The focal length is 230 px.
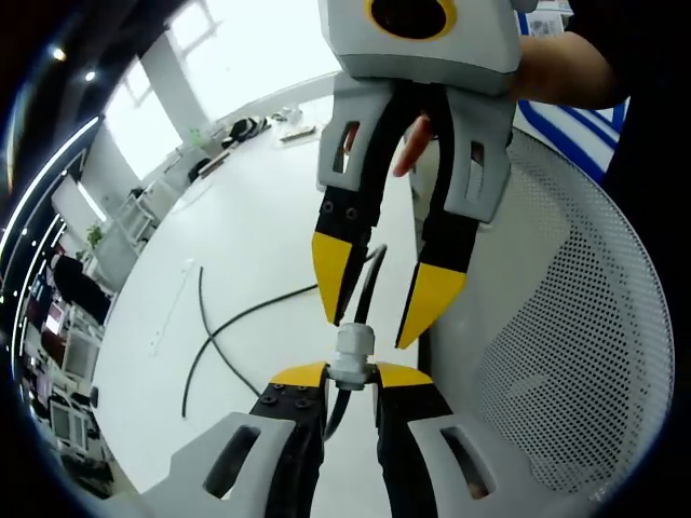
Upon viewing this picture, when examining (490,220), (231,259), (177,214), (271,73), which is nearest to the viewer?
(490,220)

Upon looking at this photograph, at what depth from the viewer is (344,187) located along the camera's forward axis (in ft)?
0.309

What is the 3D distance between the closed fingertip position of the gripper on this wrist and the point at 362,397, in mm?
168

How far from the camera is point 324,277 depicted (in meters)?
0.104

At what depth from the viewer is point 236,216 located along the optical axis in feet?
1.924

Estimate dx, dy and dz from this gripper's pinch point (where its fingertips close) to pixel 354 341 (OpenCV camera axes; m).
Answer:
(-0.001, -0.021, -0.014)

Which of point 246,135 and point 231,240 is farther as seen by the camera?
point 246,135

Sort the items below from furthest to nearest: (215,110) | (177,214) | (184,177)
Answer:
(215,110) > (184,177) > (177,214)

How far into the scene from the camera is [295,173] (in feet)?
2.101

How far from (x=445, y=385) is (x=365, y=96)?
0.282 metres

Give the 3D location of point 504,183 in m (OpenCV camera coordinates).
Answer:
(0.062, -0.030, 0.072)

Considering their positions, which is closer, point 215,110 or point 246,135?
point 246,135

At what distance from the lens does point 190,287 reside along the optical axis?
0.462m

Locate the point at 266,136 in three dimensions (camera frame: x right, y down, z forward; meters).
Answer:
(-0.463, -0.690, 1.080)

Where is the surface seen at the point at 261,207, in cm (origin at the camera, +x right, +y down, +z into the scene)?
(-23.5, -14.1, 57.2)

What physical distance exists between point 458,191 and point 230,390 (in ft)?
1.272

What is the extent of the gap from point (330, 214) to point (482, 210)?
63 mm

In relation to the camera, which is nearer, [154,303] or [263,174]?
[154,303]

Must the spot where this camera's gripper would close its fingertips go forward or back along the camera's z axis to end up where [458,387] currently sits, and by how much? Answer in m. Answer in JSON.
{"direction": "forward", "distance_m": 0.095}

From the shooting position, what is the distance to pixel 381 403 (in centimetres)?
7.3

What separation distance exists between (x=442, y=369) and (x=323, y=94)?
7.506 feet

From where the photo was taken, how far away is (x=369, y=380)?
0.097m

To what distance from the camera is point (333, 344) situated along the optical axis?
0.296 metres

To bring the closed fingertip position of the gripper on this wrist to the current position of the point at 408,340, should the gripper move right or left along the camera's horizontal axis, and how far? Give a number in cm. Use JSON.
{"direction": "right", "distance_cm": 2.3}

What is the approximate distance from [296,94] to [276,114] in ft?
2.675

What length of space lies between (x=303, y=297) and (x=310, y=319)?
0.043m

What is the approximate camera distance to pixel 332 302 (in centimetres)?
10.6
